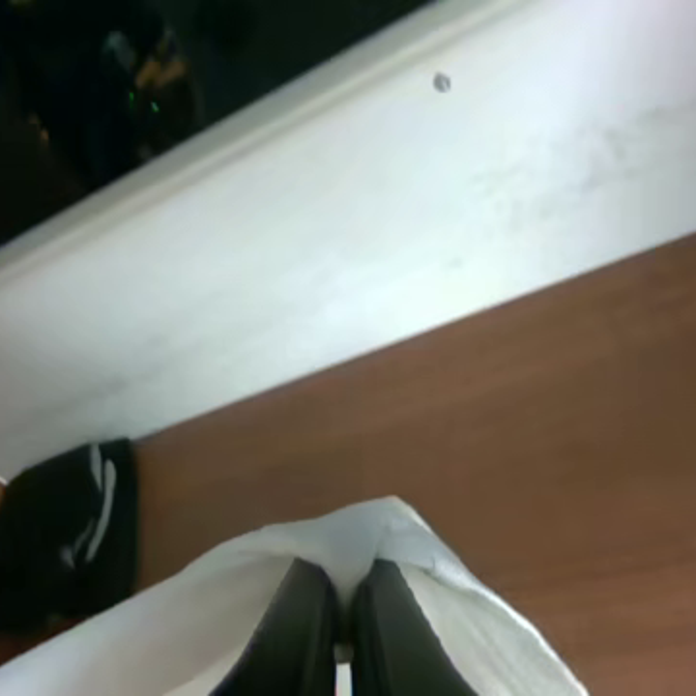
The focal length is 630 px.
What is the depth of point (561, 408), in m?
0.72
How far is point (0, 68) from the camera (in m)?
0.69
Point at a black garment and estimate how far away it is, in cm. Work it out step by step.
Position in the image: (60, 550)
Opposite edges: (55, 457), (55, 621)
Apparent size = 621 - 457 = 164 px
Actual size ≈ 25.5 cm
Depth = focal length × actual size / apparent size = 630 × 25.5 / 164 = 98.0 cm
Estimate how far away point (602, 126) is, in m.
0.71
